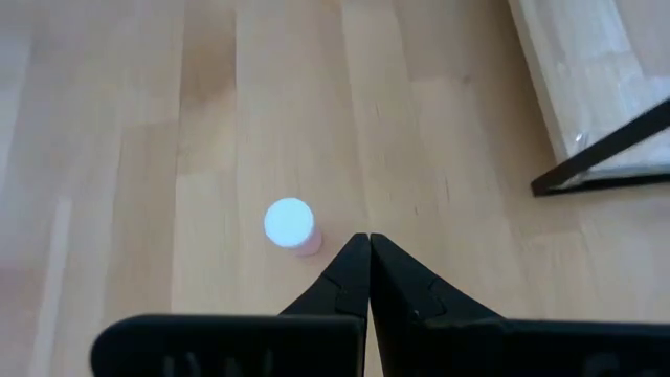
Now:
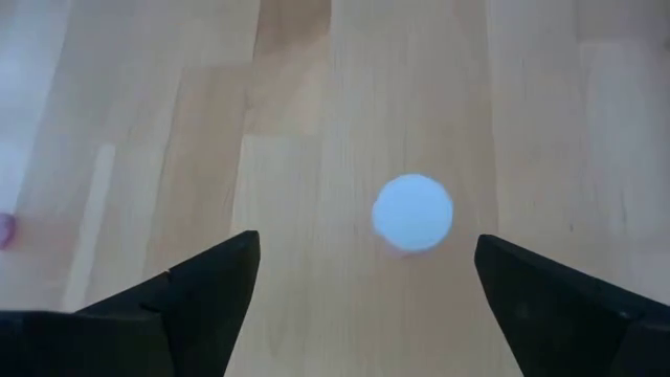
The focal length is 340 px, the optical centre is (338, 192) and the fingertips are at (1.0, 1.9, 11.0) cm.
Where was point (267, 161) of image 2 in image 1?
[197, 195]
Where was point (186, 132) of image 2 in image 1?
[131, 180]
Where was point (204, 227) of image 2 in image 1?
[153, 257]
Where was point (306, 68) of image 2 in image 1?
[220, 119]
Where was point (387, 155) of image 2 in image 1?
[284, 177]
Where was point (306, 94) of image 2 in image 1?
[222, 139]
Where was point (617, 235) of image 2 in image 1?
[443, 211]
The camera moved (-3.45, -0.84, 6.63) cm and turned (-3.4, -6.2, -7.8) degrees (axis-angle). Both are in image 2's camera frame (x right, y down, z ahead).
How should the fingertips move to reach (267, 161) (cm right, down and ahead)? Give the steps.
Same point in image 1: (197, 195)
Lens distortion: small
Corrected for the turn = (197, 195) rotated by (3.4, 6.2, 7.8) degrees = (240, 159)
Parallax in x = 240 - 267 = -27 px
Pixels from centre = 240 - 338 = -98 px
Depth = (focal length · move right - pixels from centre · move ahead) / parallax = (340 · (-3.45) - (-98) · 6.63) / (-27) = (-1173 - (-649.74)) / (-27) = -523.26 / (-27) = 19.4 cm
Right of the camera = (x - centre x) · depth / focal length = (267 - 338) · 19.4 / 340 = -4.1 cm
Down from the camera = (y - centre y) · depth / focal length = (161 - 192) · 19.4 / 340 = -1.8 cm
From the fingertips = (right, down, depth) - fingertips = (-4.1, -1.8, 19.4) - (1.0, 1.9, 11.0) = (-5.1, -3.7, 8.4) cm
Between the fingers? no
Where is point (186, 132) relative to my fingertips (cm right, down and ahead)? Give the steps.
Same point in image 1: (131, 180)
Lens distortion: small
Corrected for the turn = (131, 180) rotated by (3.4, 6.2, 7.8) degrees = (182, 137)
Parallax in y = 137 - 132 = 5 px, too small to triangulate
Depth ≈ 20.4 cm
Right of the camera = (x - centre x) · depth / focal length = (186 - 338) · 20.4 / 340 = -9.1 cm
Down from the camera = (y - centre y) · depth / focal length = (132 - 192) · 20.4 / 340 = -3.6 cm
From the fingertips = (right, down, depth) - fingertips = (-9.1, -3.6, 20.4) - (1.0, 1.9, 11.0) = (-10.1, -5.5, 9.4) cm
Between the fingers? no
